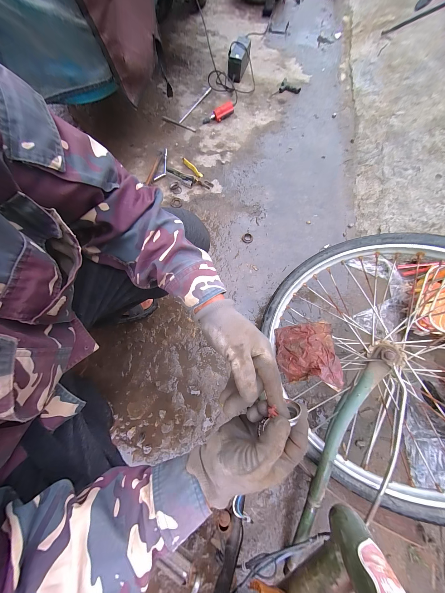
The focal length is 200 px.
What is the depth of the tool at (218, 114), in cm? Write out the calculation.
Edge pixels: (203, 124), (234, 104)
Physical span parallel to the image plane: about 16.5 cm
Span in pixels = sqrt((234 - 203)^2 + (124 - 104)^2) = 37 px
Distance = focal length * physical span / span in pixels = 200 * 16.5 / 37 = 89.2 cm
